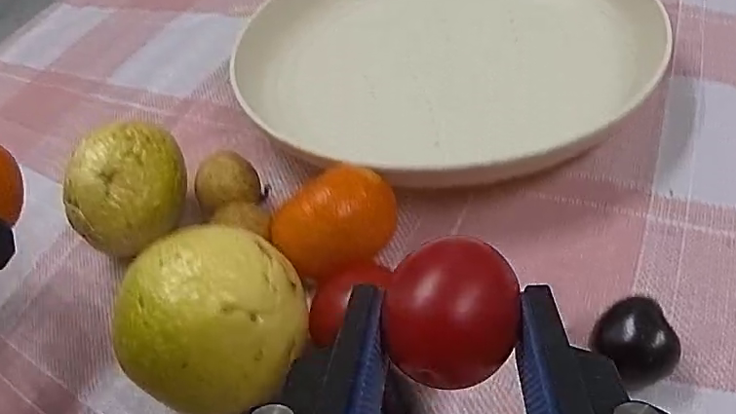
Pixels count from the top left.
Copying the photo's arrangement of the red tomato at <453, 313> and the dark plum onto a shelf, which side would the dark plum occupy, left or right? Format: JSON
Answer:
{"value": "right"}
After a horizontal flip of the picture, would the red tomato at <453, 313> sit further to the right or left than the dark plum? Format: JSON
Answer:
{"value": "right"}
